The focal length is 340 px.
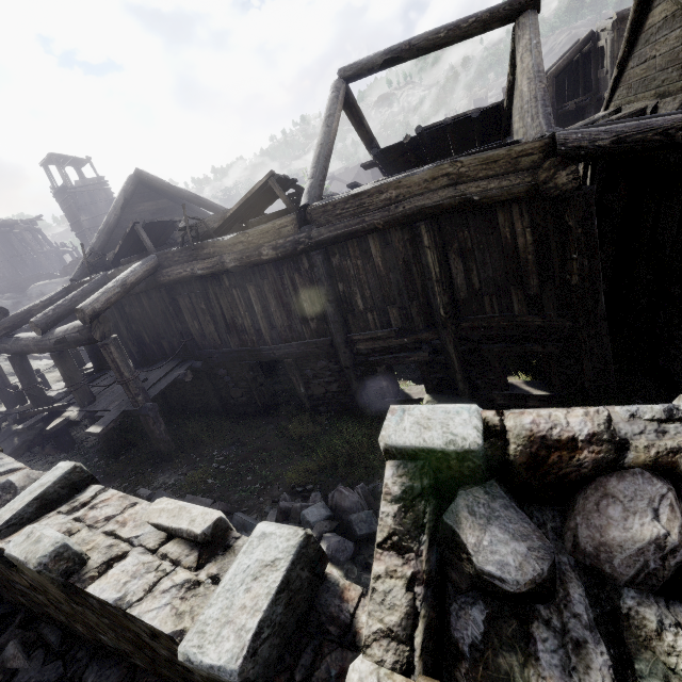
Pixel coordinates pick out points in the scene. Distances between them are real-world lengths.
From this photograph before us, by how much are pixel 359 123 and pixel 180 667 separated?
13.1 metres

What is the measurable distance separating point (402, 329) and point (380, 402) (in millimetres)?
1986

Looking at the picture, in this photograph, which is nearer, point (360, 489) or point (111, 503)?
point (111, 503)

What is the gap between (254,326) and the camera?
8961mm

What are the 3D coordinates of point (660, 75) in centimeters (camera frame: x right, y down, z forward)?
(704, -587, 752)

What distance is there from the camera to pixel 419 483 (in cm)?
155

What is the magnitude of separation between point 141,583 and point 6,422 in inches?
564

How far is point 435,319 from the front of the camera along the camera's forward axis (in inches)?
279

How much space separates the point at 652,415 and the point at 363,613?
2064 mm

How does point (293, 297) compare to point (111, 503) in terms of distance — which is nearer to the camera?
point (111, 503)

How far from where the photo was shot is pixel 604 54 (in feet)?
56.5

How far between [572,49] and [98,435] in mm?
26918

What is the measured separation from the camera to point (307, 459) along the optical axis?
299 inches

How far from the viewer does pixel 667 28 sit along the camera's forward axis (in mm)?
6969

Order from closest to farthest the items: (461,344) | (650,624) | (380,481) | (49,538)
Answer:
(650,624) → (49,538) → (380,481) → (461,344)

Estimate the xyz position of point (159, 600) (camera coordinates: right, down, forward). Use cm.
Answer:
(-114, 163, 214)

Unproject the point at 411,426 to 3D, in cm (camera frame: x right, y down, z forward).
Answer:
(34, 42, 165)

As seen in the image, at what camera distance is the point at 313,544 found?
2.33 metres

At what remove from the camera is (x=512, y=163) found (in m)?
5.51

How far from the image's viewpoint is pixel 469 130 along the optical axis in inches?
469

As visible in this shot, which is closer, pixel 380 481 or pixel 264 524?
pixel 264 524

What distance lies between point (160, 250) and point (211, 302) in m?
2.65

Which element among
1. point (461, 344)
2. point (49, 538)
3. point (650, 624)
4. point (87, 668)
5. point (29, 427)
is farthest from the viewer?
point (29, 427)
